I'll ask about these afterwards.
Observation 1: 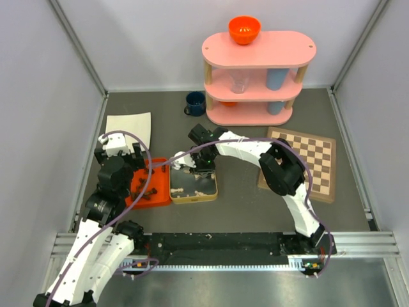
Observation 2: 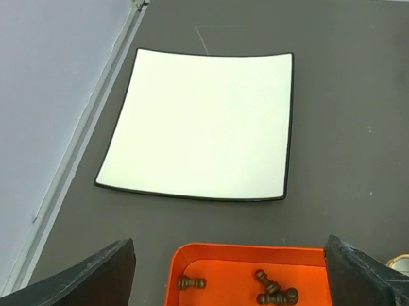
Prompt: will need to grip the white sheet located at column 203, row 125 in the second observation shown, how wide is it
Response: Around 8.4 inches.

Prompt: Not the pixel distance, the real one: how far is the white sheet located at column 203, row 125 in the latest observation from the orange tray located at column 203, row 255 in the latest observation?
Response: Around 6.6 inches.

